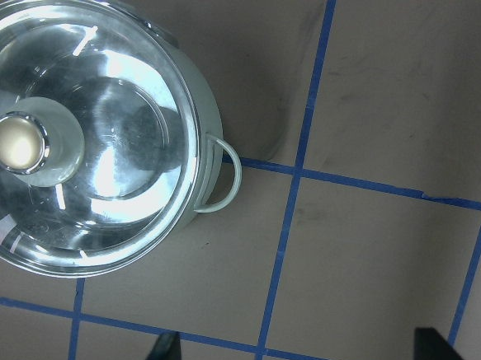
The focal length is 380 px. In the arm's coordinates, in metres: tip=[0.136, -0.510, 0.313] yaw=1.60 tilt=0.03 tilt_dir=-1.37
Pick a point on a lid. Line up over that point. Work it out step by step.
Lid: at (124, 165)
Where the gripper would land: (284, 220)
Offset right in the image ≈ -0.156 m
Offset up in the image ≈ 0.072 m
Image right, in the arm's axes = (cos(yaw), sin(yaw)) = (cos(1.60), sin(1.60)) = (-0.029, 1.000)
Image up, in the arm's axes = (-sin(yaw), cos(yaw)) = (-1.000, -0.029)
Move = offset right × image right + offset up × image up = -0.156 × (-0.029, 1.000) + 0.072 × (-1.000, -0.029) = (-0.067, -0.158) m
Target = tip + move = (0.136, -0.510) + (-0.067, -0.158) = (0.069, -0.668) m
Length of the move = √((-0.067)² + (-0.158)²) = 0.172 m
Lined up before the move (within 0.02 m)? 0.172 ≥ 0.02, so no
